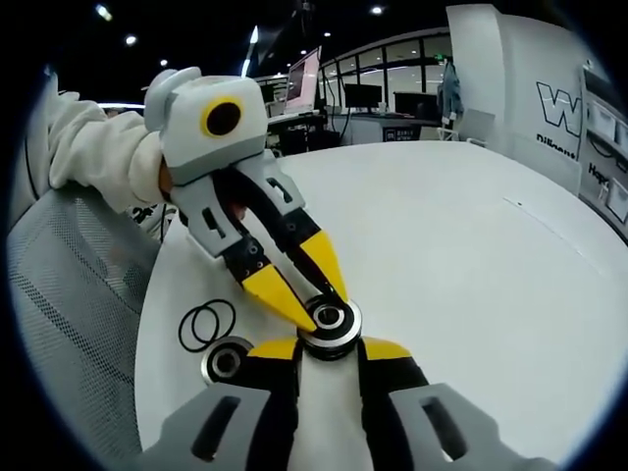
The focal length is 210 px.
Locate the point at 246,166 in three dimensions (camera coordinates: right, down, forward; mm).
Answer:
(-52, -51, 127)

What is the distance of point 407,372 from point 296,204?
0.116m

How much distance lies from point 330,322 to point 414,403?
0.078 meters

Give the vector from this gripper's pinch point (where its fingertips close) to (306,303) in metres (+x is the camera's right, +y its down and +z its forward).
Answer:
(-0.015, -0.021, 0.005)

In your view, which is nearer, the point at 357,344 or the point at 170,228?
the point at 357,344

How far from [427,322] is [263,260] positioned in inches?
4.69

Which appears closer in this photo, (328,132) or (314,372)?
(314,372)

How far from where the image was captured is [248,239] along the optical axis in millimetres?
115

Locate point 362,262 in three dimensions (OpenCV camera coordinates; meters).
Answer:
(0.035, 0.019, 0.185)

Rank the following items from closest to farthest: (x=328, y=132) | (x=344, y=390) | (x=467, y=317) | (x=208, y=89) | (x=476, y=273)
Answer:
1. (x=208, y=89)
2. (x=344, y=390)
3. (x=467, y=317)
4. (x=476, y=273)
5. (x=328, y=132)

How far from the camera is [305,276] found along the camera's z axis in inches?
5.73

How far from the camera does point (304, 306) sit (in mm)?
119

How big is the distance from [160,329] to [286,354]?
0.144 m

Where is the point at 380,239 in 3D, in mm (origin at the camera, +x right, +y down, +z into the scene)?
(58, -1, 209)

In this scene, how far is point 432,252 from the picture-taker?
186 millimetres

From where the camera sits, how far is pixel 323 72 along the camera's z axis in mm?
3511

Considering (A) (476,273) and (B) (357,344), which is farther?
(A) (476,273)

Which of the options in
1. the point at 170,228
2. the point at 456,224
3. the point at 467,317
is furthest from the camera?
the point at 170,228

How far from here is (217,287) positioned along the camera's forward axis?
174mm

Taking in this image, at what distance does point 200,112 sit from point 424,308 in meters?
0.188

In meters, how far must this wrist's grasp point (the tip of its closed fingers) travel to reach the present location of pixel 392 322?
0.046

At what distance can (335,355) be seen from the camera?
0.112 metres

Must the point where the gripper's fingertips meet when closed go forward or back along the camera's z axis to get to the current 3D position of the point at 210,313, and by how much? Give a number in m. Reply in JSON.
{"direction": "forward", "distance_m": 0.024}

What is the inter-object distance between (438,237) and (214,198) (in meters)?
0.213

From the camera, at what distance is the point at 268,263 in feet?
0.373

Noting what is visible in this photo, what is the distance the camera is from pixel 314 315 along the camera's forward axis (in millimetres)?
122

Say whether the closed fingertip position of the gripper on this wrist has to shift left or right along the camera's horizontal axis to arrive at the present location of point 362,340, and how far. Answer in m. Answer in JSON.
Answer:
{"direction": "right", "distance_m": 0.018}
